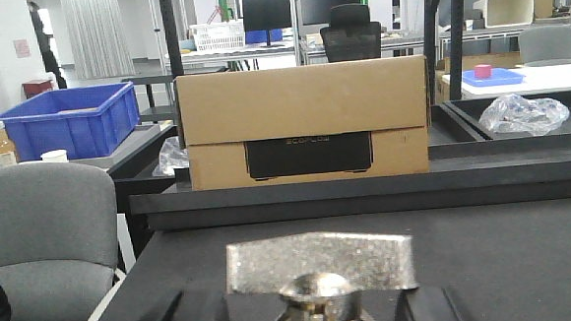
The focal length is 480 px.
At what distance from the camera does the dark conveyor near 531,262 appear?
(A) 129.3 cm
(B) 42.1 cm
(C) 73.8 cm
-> C
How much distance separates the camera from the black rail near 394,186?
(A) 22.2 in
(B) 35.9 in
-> B
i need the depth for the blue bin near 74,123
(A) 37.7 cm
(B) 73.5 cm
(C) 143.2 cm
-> C
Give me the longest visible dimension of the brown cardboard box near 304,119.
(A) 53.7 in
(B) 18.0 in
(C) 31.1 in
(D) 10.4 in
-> B
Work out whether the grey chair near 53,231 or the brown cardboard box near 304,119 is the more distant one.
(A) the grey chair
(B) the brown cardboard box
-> A
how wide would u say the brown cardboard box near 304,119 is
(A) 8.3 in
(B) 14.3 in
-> A
